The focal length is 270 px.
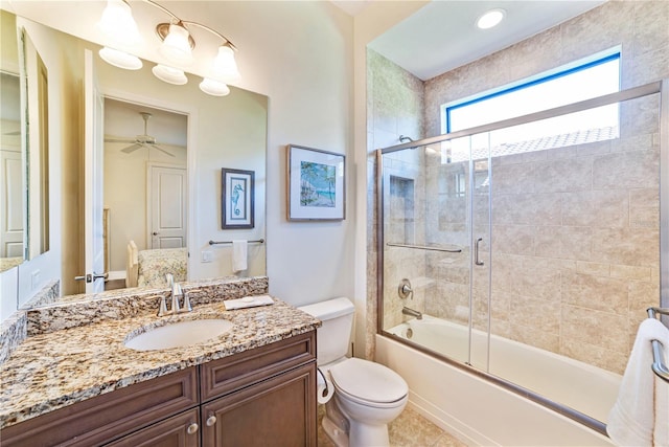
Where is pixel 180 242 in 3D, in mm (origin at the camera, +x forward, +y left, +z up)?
(1332, 769, -94)

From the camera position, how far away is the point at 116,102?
1.19 m

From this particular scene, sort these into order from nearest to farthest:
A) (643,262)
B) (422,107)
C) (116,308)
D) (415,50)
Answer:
(116,308) < (643,262) < (415,50) < (422,107)

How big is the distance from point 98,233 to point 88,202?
5.4 inches

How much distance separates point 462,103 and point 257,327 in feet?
8.09

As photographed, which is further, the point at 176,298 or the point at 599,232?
the point at 599,232

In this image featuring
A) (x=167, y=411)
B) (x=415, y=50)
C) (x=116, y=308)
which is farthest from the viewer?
(x=415, y=50)

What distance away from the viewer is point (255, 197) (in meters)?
1.56

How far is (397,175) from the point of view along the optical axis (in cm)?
220

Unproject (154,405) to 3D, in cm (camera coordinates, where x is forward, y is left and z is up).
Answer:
(81, 55, -55)

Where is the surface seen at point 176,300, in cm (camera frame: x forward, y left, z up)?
(123, 73, -36)

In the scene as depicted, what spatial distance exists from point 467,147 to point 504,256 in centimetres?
90

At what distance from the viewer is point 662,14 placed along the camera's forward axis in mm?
1454

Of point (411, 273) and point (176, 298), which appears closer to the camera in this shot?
point (176, 298)

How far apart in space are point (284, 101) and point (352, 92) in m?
0.64

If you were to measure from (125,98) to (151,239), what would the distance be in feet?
2.11

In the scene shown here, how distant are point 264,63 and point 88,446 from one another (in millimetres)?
1804

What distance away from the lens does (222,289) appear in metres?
1.43

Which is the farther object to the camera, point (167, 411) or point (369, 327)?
point (369, 327)

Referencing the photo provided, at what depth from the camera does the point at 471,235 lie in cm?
209

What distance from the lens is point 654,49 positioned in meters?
1.49

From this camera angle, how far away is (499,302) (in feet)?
6.89

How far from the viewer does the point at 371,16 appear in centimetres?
193
